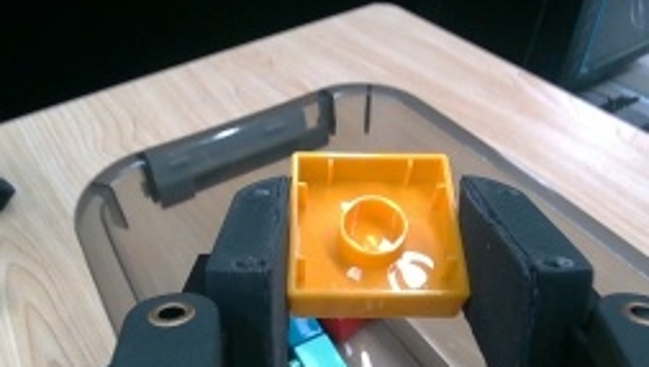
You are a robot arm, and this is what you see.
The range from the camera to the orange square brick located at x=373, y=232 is 0.111 m.
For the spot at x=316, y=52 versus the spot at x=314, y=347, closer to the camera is the spot at x=314, y=347.
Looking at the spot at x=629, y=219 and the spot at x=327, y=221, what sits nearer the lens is the spot at x=327, y=221.
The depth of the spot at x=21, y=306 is 0.337 m.
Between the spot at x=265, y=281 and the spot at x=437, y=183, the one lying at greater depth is the spot at x=437, y=183.
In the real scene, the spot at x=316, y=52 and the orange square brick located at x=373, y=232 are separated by 0.490 m, point to point.
